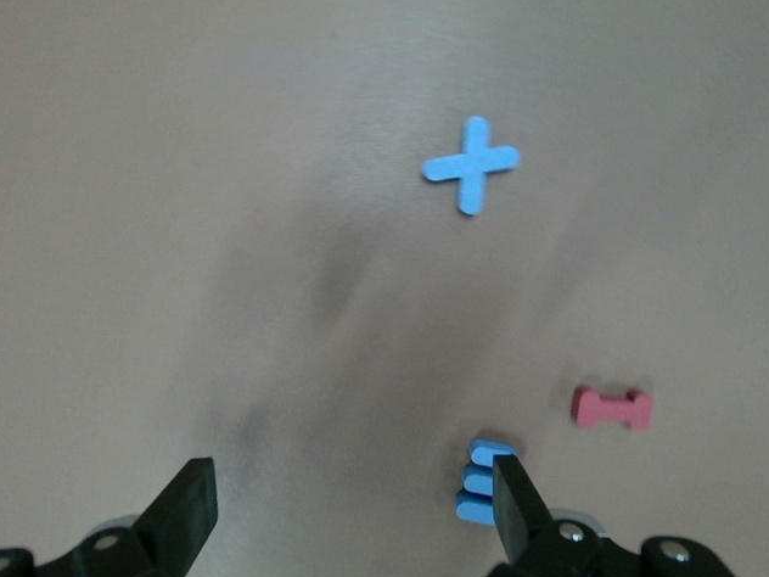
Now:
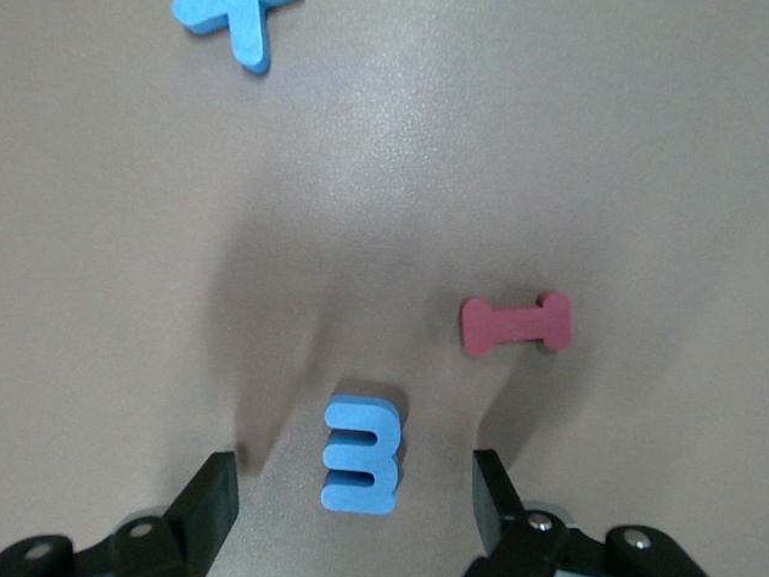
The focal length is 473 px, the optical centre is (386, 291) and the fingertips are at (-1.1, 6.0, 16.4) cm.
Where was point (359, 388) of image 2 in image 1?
[493, 437]
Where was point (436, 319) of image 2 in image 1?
[555, 398]
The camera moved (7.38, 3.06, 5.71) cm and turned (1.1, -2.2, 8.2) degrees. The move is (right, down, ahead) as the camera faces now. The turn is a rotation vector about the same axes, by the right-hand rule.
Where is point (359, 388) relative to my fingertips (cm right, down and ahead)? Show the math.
Same point in image 1: (493, 437)
Lens distortion: small
Corrected for the turn = (493, 437) rotated by (-1.1, 2.2, -8.2) degrees = (534, 430)
Disparity in x = 534 - 359 = 175 px
Pixels from centre = 534 - 386 = 148 px
Depth = (focal length * move right - pixels from centre * move ahead) / disparity = (473 * 7.38 - 148 * 5.71) / 175 = (3490.74 - 845.08) / 175 = 2645.66 / 175 = 15.1 cm
Right of the camera = (x - centre x) * depth / focal length = (359 - 386) * 15.1 / 473 = -0.9 cm
Down from the camera = (y - centre y) * depth / focal length = (388 - 291) * 15.1 / 473 = 3.1 cm
Offset = (right, down, depth) - fingertips = (-0.9, 3.1, 15.1) - (-1.1, 6.0, 16.4) = (0.2, -2.9, -1.3) cm
If I closed now, would that point be between the fingertips? no
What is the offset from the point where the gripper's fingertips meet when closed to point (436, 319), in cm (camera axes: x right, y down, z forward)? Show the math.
Same point in image 1: (555, 398)
Lens distortion: small
Corrected for the turn = (555, 398) rotated by (-1.1, 2.2, -8.2) degrees = (591, 382)
Disparity in x = 591 - 436 = 155 px
Pixels from centre = 591 - 386 = 205 px
Depth = (focal length * move right - pixels from centre * move ahead) / disparity = (473 * 7.38 - 205 * 5.71) / 155 = (3490.74 - 1170.55) / 155 = 2320.19 / 155 = 15.0 cm
Right of the camera = (x - centre x) * depth / focal length = (436 - 386) * 15.0 / 473 = 1.6 cm
Down from the camera = (y - centre y) * depth / focal length = (319 - 291) * 15.0 / 473 = 0.9 cm
Offset = (right, down, depth) - fingertips = (1.6, 0.9, 15.0) - (-1.1, 6.0, 16.4) = (2.7, -5.1, -1.4) cm
If I closed now, would that point be between the fingertips? no
